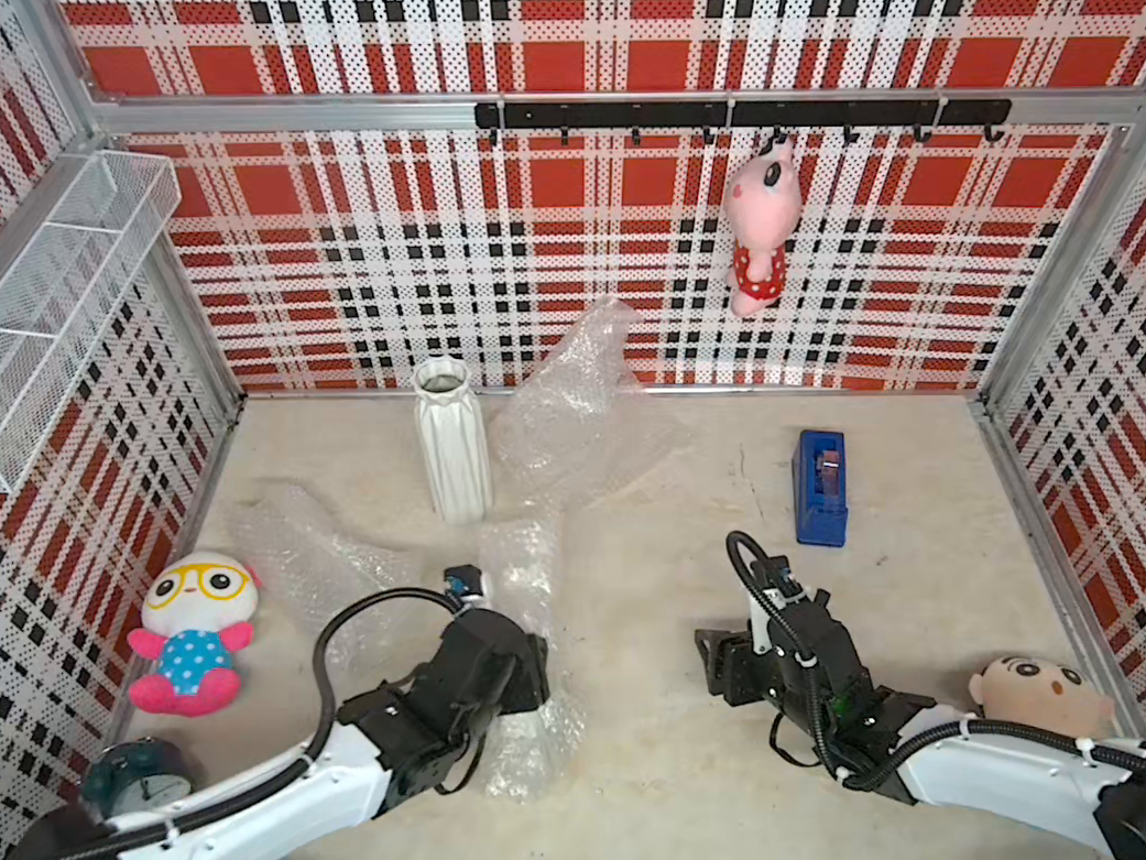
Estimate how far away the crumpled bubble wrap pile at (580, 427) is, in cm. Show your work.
Real size ≈ 22.9 cm
Edge pixels: (542, 360), (618, 494)
Size in the image = sqrt((618 - 542)^2 + (494 - 360)^2) = 154 px
Focal length ≈ 810 px
Depth = focal length * real size / size in the image = 810 * 22.9 / 154 = 120.4 cm
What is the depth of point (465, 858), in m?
0.83
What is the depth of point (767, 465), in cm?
115.9
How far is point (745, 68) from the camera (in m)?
0.90
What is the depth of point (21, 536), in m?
0.82
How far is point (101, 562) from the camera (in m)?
0.96
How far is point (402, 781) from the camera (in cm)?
59.6
